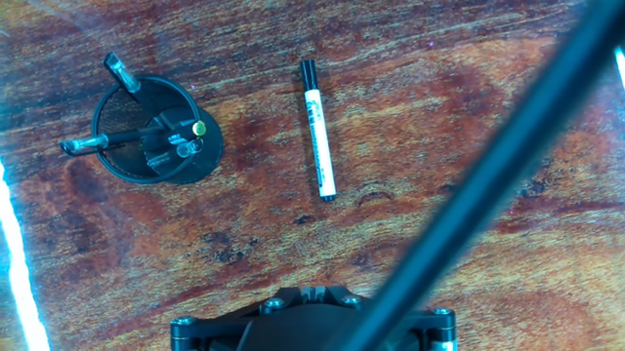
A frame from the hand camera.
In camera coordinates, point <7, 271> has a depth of 46.7 cm.
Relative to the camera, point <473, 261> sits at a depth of 44.9 cm.
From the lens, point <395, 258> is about 45.1 cm away.
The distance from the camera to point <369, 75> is 46.0 cm.
